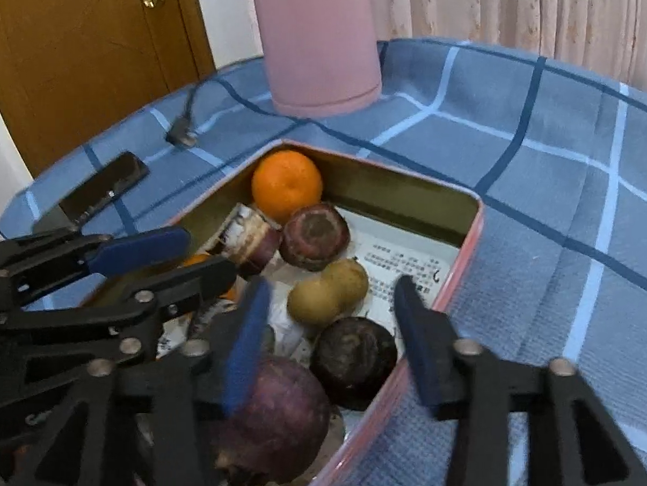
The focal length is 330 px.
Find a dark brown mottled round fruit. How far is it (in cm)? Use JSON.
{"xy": [315, 235], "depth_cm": 18.6}
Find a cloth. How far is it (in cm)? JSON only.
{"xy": [602, 228], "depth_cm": 17.6}
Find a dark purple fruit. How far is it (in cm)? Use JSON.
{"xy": [271, 441], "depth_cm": 8.6}
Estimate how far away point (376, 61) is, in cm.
35.6
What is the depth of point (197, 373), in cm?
6.8
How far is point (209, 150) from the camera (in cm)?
32.8
